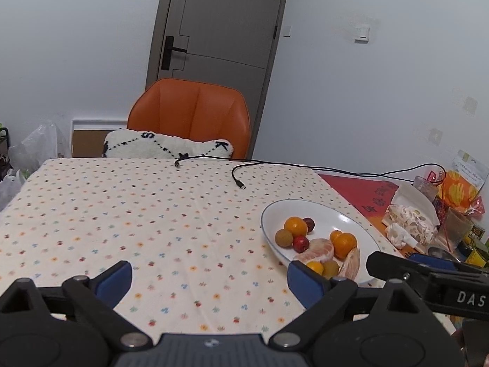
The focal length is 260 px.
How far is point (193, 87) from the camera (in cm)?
100.4
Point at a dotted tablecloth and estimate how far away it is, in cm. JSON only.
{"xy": [130, 220], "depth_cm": 38.4}
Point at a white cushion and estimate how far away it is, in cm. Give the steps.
Position in the image: (168, 146)
Edges: (103, 143), (233, 145)
Span in the image = √((233 - 103)² + (145 - 143)²) = 130 px
Real span ≈ 48.6 cm
Distance = focal length · real span / span in the image = 260 · 48.6 / 130 = 97.2 cm
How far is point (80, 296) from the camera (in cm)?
7.8
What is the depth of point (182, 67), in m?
1.590
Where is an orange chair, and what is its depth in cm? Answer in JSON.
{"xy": [190, 118], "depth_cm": 101.9}
